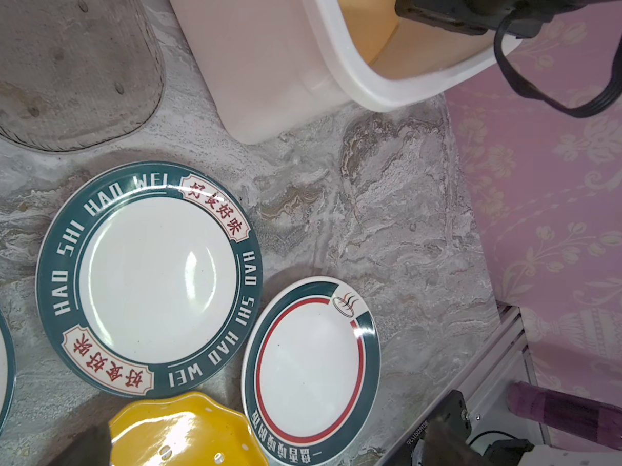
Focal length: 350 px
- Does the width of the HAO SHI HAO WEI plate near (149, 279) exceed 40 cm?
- no
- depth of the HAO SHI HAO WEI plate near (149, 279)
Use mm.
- approximately 293 mm
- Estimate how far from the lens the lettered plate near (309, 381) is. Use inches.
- approximately 14.8 in
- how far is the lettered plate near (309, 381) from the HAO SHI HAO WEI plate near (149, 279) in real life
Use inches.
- approximately 7.9 in
